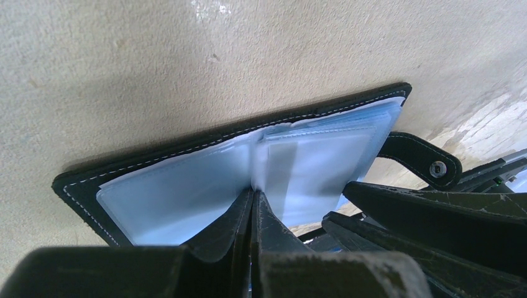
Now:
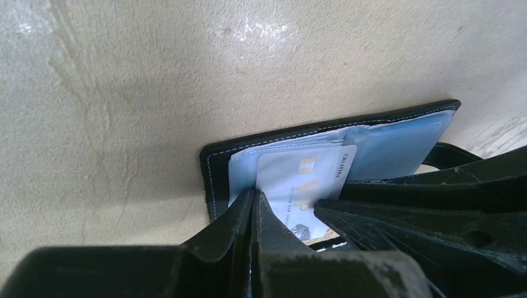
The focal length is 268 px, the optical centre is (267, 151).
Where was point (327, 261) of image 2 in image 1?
on the gripper
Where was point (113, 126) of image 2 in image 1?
out of view
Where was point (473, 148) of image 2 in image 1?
[442, 129]
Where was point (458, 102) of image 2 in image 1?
[408, 85]
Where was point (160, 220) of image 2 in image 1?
hidden
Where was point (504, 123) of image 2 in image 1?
[475, 99]
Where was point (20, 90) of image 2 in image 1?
out of view
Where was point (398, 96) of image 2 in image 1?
[317, 86]
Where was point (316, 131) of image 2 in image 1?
[206, 143]
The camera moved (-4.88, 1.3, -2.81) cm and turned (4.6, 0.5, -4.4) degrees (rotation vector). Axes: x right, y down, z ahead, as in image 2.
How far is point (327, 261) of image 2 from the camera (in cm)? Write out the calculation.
Match in image 1: it moves with the camera, so can't triangulate
Depth: about 3.2 cm
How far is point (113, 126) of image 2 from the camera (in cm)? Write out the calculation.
Match in image 1: out of view, so can't triangulate
Depth: about 9.6 cm
